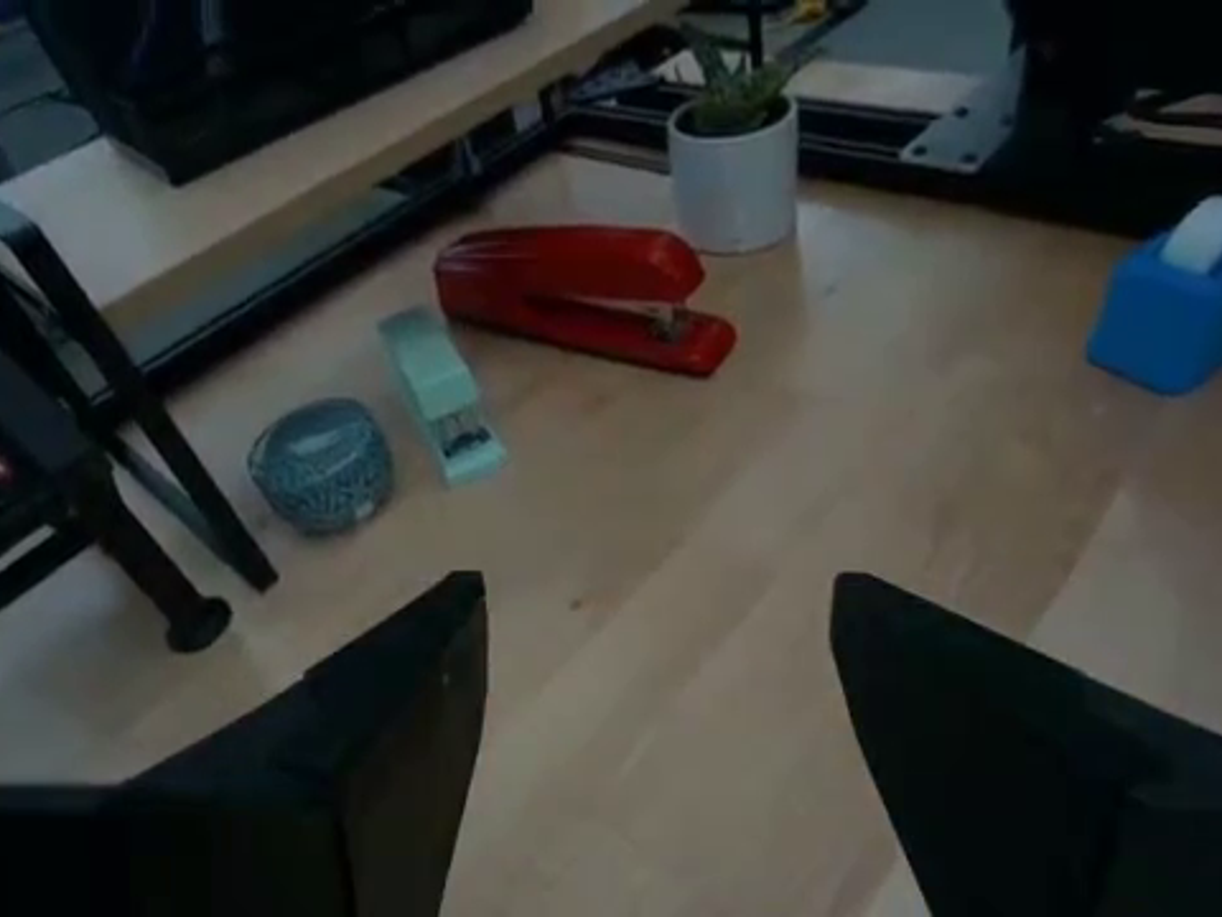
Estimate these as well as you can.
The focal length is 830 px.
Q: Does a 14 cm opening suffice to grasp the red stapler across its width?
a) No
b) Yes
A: b) Yes
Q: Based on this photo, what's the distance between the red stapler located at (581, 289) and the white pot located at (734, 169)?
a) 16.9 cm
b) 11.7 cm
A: b) 11.7 cm
